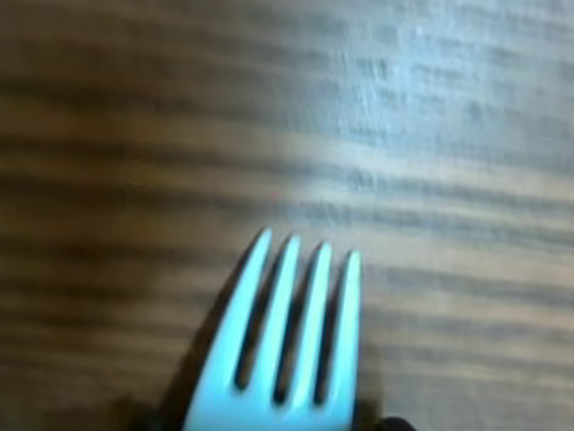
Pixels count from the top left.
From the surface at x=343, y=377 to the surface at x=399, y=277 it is 1.9 cm.
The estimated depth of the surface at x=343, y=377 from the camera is 9.6 cm.
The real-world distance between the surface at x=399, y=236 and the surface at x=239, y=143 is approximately 2.9 cm.
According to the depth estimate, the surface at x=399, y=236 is 9.4 cm from the camera.
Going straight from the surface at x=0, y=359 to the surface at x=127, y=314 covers 2.1 cm.
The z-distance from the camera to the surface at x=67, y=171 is 8.7 cm.
